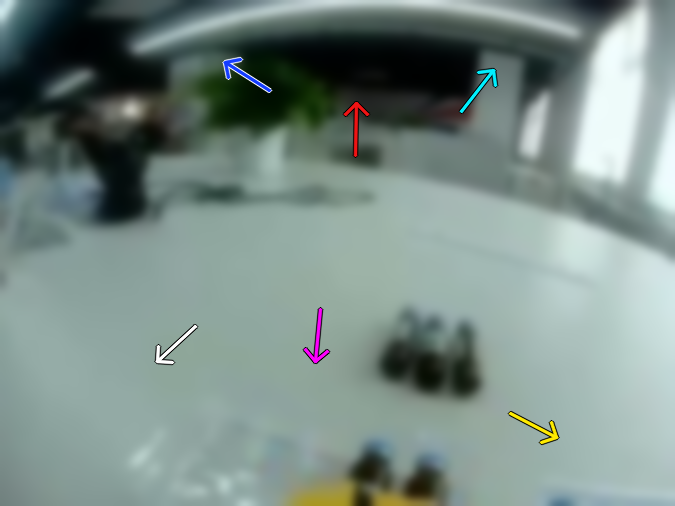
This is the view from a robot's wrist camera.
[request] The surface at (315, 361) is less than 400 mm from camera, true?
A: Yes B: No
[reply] A: Yes
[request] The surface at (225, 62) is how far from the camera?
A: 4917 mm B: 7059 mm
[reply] A: 4917 mm
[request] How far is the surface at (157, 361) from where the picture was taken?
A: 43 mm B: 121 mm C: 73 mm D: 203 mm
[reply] D: 203 mm
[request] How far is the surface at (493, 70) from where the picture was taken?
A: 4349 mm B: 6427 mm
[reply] A: 4349 mm
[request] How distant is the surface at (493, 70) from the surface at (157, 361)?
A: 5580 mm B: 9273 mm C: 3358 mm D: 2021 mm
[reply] A: 5580 mm
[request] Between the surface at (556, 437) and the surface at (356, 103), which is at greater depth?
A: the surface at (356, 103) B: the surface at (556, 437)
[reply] A: the surface at (356, 103)
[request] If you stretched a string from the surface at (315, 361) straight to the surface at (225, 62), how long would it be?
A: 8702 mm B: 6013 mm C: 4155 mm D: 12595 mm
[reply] B: 6013 mm
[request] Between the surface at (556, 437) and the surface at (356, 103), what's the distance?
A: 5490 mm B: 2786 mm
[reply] A: 5490 mm
